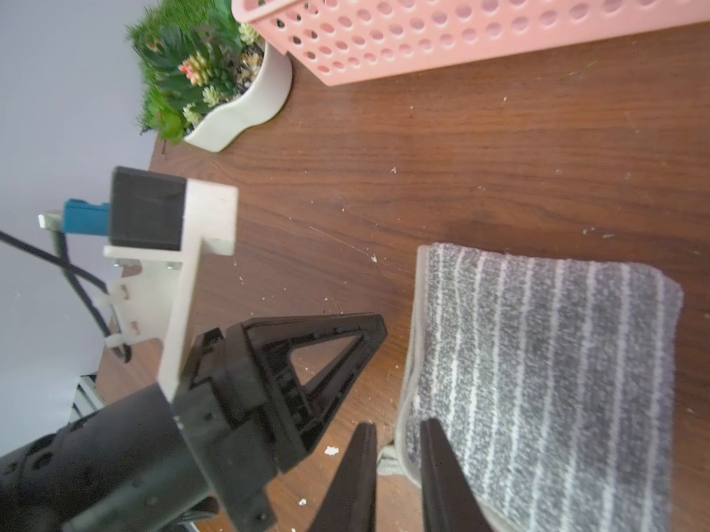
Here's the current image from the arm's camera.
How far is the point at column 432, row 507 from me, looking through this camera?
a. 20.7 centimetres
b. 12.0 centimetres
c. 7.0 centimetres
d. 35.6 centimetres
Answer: c
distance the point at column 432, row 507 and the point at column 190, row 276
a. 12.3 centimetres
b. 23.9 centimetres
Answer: a
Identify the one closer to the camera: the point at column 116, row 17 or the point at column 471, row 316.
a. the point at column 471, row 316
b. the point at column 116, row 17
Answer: a
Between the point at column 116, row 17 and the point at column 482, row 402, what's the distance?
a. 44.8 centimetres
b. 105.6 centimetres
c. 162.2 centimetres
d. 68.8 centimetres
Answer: d
